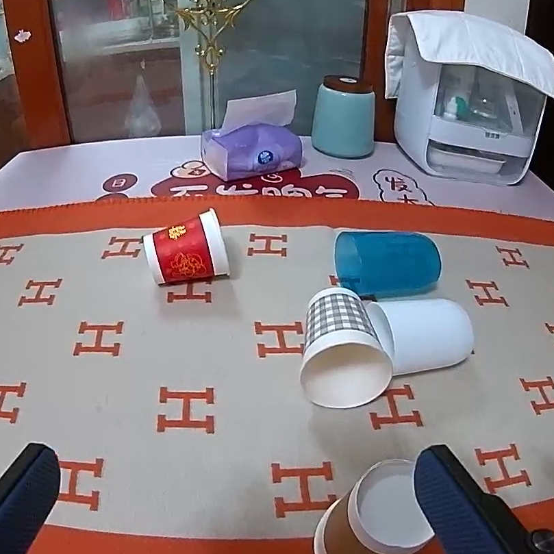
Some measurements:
From the image, the width of the red cup is estimated at 77 mm.
Measured point to point, the teal canister at (342, 132) and the red cup at (183, 253) are 424 mm apart.
The red cup appears at a camera distance of 408 mm.
